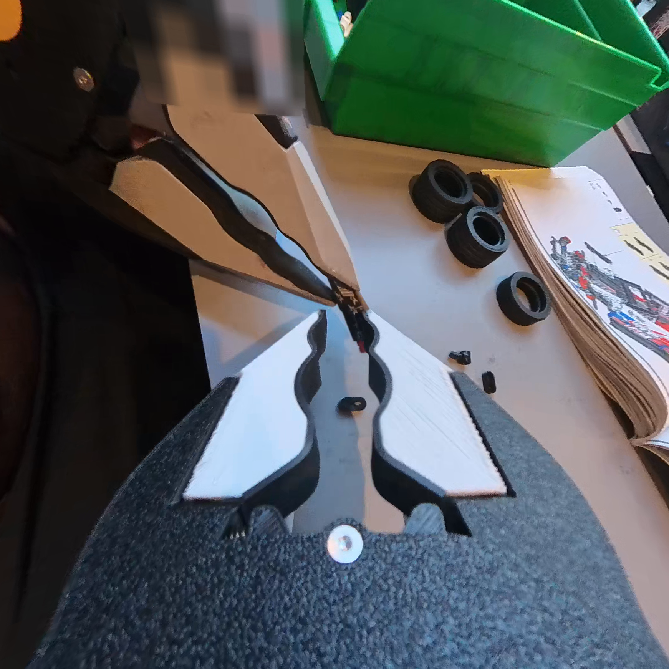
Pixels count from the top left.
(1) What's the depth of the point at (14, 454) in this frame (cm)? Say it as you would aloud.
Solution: Eighteen centimetres.
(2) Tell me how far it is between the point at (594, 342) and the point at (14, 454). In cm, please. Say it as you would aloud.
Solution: Forty centimetres.
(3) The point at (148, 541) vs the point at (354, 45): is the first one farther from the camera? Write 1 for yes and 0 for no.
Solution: 0
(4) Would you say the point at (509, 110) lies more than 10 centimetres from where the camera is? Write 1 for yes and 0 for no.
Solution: 1
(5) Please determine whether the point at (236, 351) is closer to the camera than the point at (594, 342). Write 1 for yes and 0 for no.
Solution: 1
